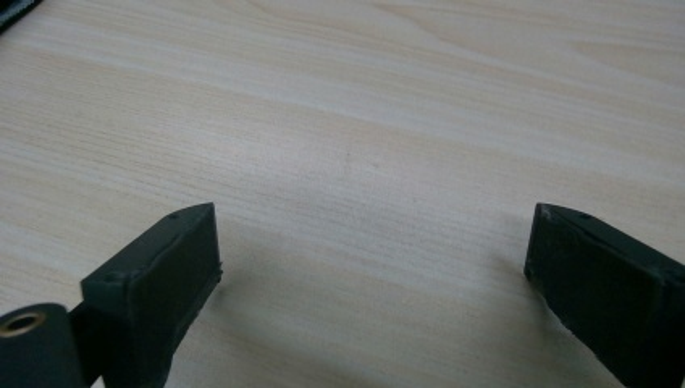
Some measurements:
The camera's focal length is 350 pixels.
Depth-wise, which is further back, the point at (x=472, y=55) or the point at (x=416, y=277)?
the point at (x=472, y=55)
Which is more close to camera, the point at (x=659, y=231) or the point at (x=378, y=39)?
the point at (x=659, y=231)
Say whether the point at (x=412, y=369) is located less than 3 inches from the camera that shot this. Answer yes or no.
no
Based on this photo, what's the distance between the point at (x=378, y=39) and the point at (x=230, y=353) (inches)?
5.3 inches
